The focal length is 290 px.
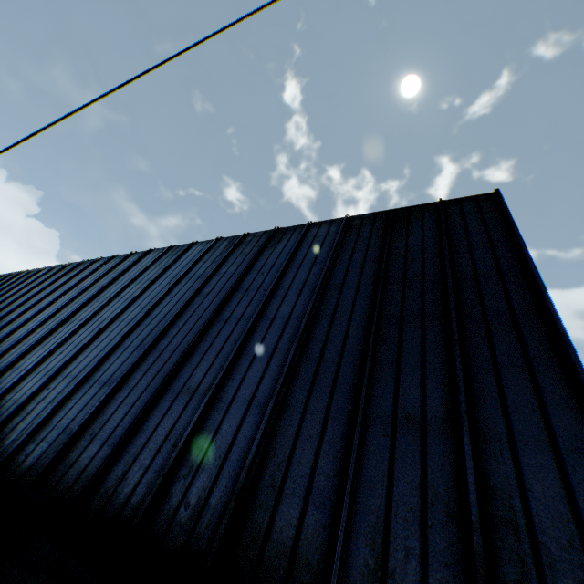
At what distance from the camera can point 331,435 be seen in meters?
4.45

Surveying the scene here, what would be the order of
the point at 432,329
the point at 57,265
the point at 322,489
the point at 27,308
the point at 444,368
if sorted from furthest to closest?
the point at 57,265 > the point at 27,308 > the point at 432,329 > the point at 444,368 > the point at 322,489

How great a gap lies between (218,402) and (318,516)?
2729mm

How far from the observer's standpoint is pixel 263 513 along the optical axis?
3934mm

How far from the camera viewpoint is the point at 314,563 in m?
3.36

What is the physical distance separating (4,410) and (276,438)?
8.21 metres

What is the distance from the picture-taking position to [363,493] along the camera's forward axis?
3.74m

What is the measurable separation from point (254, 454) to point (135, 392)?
3.71m

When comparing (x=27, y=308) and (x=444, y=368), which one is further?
(x=27, y=308)

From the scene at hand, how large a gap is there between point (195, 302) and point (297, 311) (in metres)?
3.72

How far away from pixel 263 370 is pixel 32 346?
31.1 feet

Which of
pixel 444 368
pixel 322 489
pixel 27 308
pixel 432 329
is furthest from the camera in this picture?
pixel 27 308

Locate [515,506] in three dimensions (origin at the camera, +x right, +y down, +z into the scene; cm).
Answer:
(244, 235, 319)

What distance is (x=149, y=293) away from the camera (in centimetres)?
1075

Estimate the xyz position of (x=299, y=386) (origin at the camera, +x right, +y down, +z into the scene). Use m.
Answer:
(0.14, 1.73, 5.35)

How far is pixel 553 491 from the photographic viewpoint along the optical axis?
319 centimetres

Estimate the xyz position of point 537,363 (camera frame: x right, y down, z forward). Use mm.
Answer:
(3605, 1054, 4297)

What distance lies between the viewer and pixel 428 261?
22.8 feet

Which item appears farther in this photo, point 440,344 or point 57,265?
point 57,265

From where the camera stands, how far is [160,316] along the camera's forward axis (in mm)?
9133

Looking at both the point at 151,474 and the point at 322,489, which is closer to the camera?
the point at 322,489

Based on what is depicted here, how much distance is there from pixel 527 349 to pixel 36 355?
1339 cm

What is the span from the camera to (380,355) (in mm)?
5309
